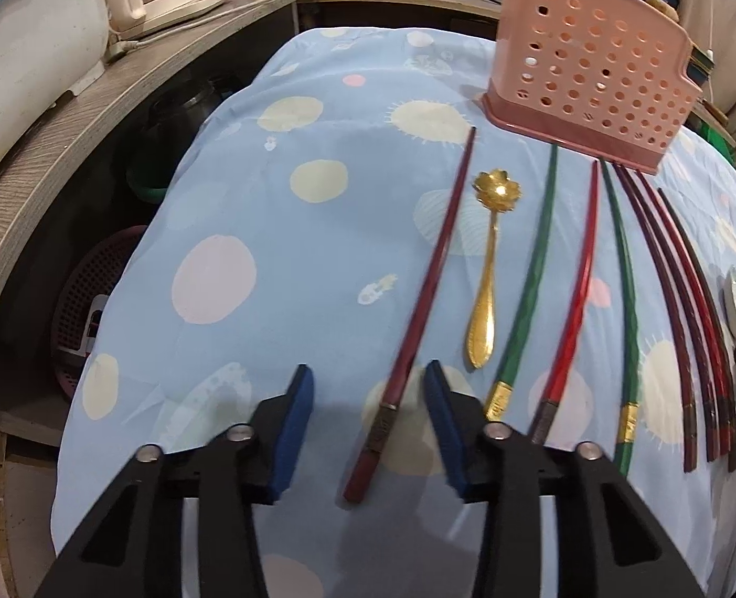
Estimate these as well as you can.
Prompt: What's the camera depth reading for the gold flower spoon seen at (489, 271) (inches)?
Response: ~5.9 inches.

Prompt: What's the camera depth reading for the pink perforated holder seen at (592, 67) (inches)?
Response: ~5.5 inches.

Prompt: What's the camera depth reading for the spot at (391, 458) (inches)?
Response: ~4.4 inches.

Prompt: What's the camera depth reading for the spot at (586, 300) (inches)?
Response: ~5.5 inches.

